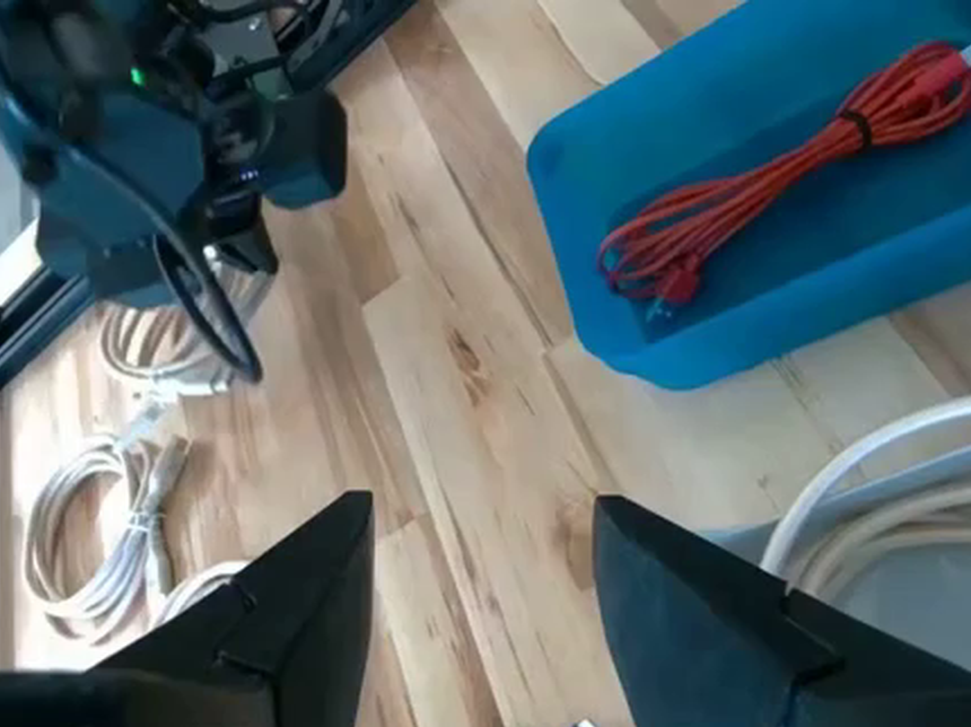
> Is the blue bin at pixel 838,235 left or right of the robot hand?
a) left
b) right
b)
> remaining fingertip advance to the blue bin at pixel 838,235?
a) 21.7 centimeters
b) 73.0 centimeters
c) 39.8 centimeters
a)
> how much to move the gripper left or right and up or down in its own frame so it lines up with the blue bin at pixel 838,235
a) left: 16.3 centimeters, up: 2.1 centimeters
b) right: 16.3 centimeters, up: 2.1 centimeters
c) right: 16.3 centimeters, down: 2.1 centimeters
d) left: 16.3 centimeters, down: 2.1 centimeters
b)
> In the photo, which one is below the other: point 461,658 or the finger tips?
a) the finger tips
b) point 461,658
b)
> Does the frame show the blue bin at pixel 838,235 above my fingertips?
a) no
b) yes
b)
